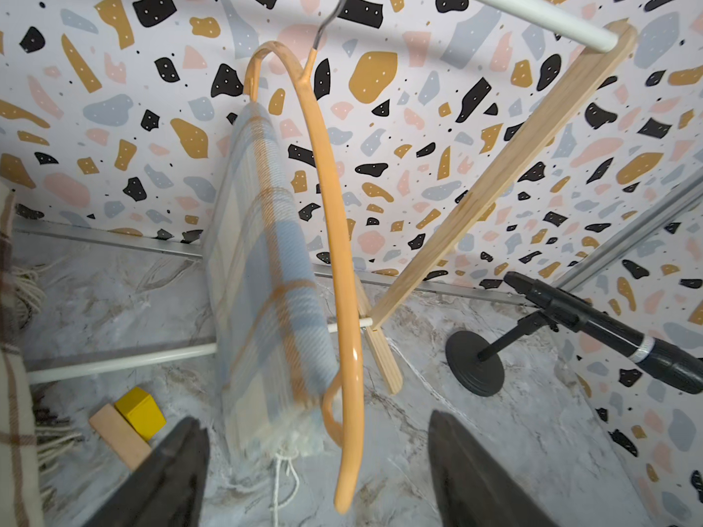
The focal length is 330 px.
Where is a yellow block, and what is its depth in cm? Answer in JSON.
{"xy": [138, 409], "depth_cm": 37.2}
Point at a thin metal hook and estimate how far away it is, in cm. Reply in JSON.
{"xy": [342, 0], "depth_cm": 31.3}
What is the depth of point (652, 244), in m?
0.635
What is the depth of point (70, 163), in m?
0.455
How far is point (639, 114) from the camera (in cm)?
48.5
